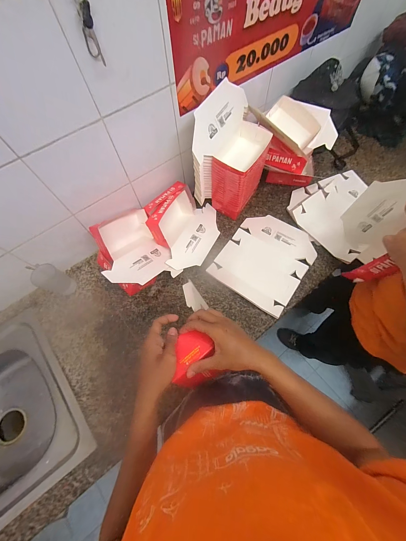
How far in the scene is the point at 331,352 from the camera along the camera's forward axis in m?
1.385

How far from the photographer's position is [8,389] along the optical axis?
806 millimetres

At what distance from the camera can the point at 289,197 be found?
35.53 inches

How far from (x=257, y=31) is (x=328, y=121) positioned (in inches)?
14.25

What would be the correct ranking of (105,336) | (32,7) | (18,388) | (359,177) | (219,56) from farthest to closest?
(359,177) > (18,388) > (105,336) > (219,56) > (32,7)

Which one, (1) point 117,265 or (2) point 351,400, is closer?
(1) point 117,265

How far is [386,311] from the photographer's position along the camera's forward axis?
0.567 meters

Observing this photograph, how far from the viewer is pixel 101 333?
732 millimetres

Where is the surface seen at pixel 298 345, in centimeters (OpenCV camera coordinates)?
(64.6, 50.9, 147.2)

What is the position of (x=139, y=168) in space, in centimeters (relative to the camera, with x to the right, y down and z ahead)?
(-20.1, -32.4, 69.1)

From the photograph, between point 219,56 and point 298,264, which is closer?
point 219,56

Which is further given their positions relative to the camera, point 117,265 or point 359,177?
point 359,177

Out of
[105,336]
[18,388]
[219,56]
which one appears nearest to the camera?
[219,56]

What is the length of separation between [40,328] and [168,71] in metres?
0.860

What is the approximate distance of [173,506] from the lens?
24.3 cm

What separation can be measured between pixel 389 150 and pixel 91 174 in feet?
4.087

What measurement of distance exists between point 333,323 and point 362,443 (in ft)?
4.009

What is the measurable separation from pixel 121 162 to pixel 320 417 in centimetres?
76.2

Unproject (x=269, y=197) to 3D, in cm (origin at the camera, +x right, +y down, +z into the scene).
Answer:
(28.0, -30.6, 91.8)

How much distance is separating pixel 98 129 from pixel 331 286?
1494mm

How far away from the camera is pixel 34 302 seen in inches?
30.61

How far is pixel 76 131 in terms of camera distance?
0.508 m

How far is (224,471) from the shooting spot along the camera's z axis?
27.0 centimetres
